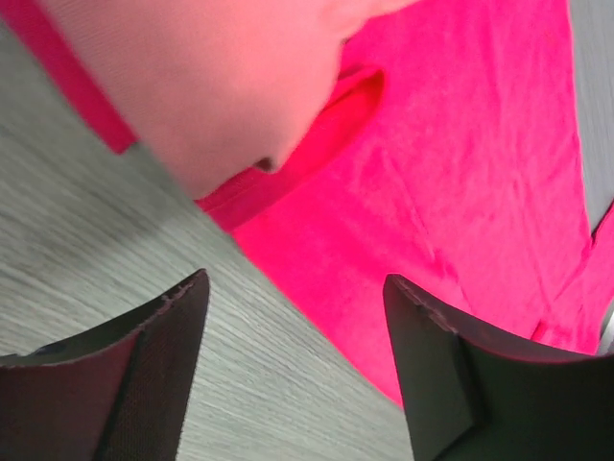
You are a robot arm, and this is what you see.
the spot at (88,266) depth - 156 mm.
camera range to the spot at (197,307) - 130 mm.
the spot at (229,210) camera range - 183 mm.
straight-line distance the spot at (229,210) to the spot at (88,266) - 65 mm.
the spot at (362,141) distance from the spot at (399,91) - 40 mm.
